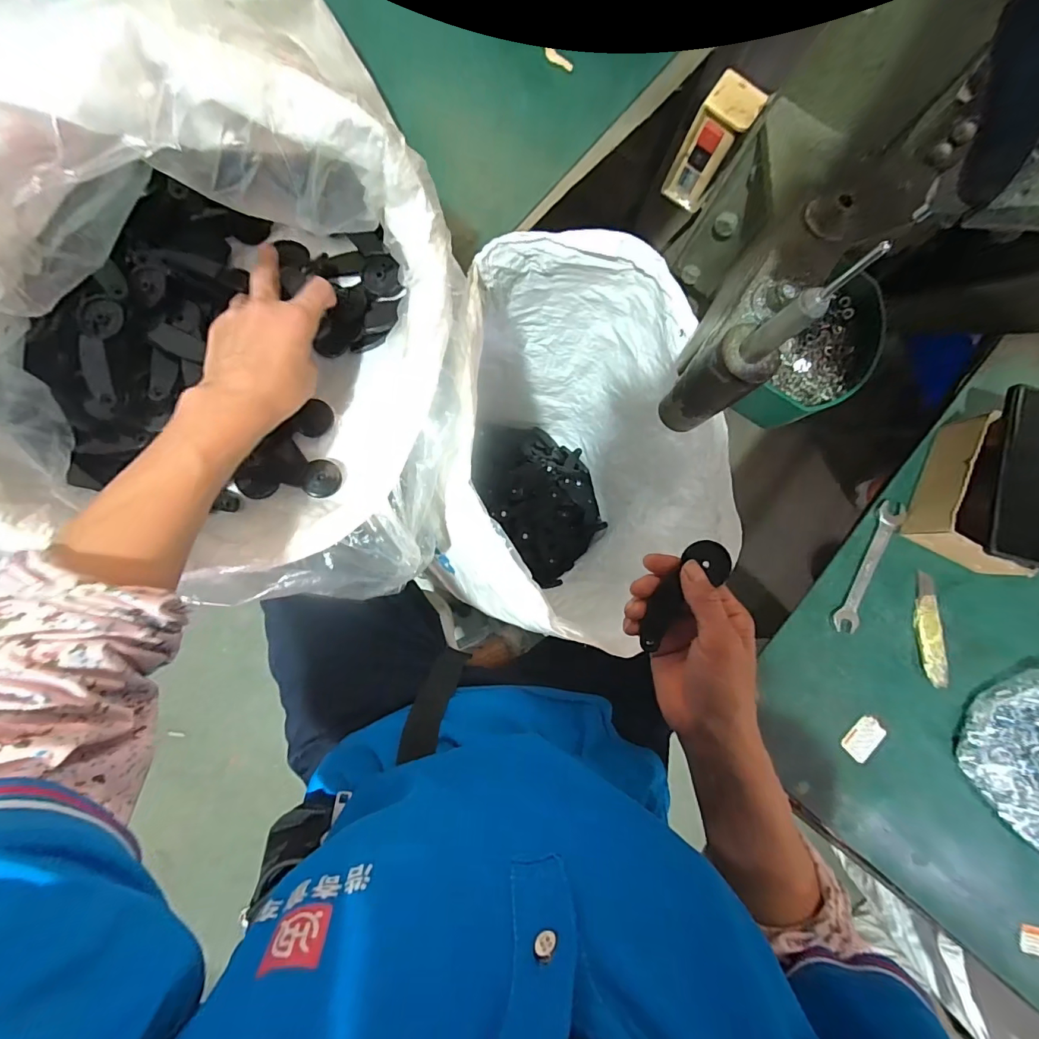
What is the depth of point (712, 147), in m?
0.416
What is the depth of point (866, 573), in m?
0.462
